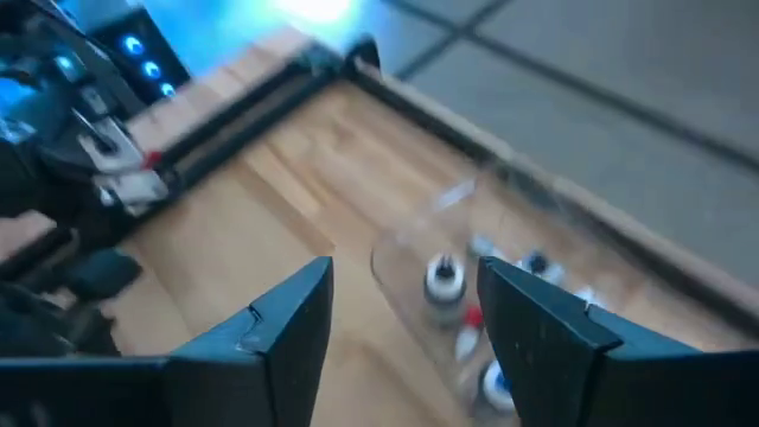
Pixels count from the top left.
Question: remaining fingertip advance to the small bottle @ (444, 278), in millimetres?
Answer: 161 mm

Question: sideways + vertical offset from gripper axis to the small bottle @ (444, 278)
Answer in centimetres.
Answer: Right 3.9 cm, down 9.3 cm

